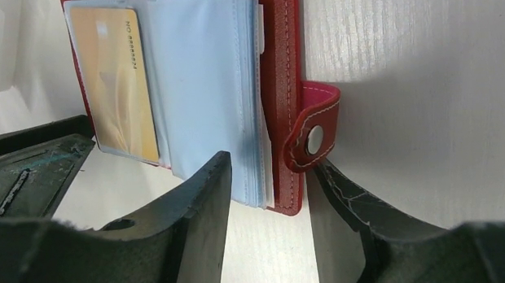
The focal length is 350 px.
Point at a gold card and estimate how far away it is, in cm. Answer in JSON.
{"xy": [104, 28], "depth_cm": 18.5}
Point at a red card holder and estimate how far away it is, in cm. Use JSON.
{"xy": [313, 114], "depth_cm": 12.4}
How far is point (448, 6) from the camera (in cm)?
10.5
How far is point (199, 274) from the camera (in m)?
0.084
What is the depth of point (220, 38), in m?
0.144
